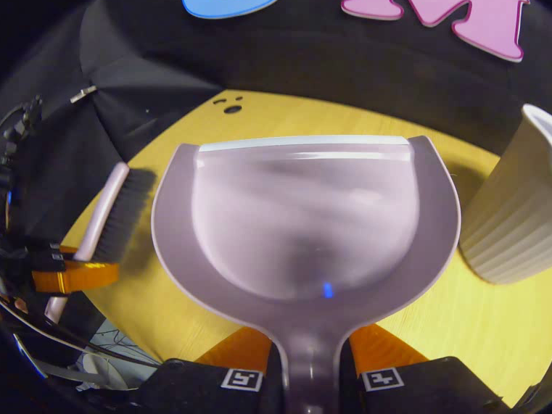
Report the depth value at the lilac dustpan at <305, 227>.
Somewhere near 16.0 cm.

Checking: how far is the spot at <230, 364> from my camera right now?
Somewhere near 7.8 cm.

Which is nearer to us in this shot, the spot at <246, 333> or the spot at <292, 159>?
The spot at <246, 333>, it seems.

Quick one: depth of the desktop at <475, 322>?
It's about 19.5 cm away.

